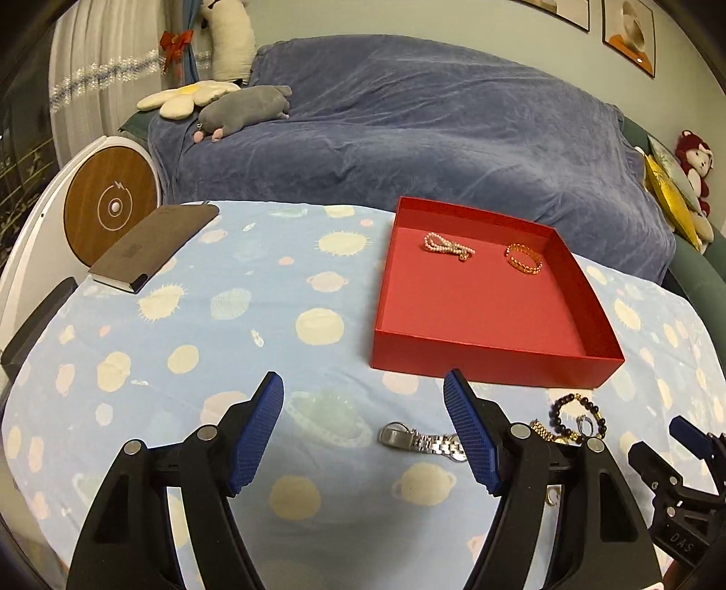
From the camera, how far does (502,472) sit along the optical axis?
6.1 centimetres

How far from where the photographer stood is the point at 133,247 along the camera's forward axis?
317mm

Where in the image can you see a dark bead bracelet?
(576, 410)

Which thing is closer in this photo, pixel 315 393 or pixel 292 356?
pixel 315 393

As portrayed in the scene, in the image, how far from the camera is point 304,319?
0.860 feet

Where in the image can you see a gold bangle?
(523, 258)

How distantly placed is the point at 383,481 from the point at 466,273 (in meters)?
0.251

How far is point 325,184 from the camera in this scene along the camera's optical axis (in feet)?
2.653

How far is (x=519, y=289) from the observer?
310 mm

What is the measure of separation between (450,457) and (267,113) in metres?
1.279

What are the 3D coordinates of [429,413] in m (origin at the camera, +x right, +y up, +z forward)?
(0.050, -0.083, 0.202)

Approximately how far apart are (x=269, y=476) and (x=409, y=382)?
130mm

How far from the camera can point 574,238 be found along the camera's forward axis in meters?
0.721

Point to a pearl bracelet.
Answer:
(448, 245)

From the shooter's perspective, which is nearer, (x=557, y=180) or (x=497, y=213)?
(x=497, y=213)

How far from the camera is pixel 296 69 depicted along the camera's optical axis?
1.027 m

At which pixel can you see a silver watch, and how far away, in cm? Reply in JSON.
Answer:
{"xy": [421, 441], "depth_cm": 17.6}

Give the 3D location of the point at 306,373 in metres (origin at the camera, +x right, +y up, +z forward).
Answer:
(-0.047, -0.056, 0.222)

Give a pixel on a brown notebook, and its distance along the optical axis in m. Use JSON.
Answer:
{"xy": [154, 245], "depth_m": 0.321}

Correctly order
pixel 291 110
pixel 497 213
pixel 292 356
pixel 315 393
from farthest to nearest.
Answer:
pixel 291 110 > pixel 497 213 > pixel 292 356 > pixel 315 393

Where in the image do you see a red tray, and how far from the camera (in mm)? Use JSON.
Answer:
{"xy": [490, 358], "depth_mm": 195}

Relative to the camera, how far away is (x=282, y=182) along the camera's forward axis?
2.694 feet

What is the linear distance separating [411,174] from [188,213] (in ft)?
2.000
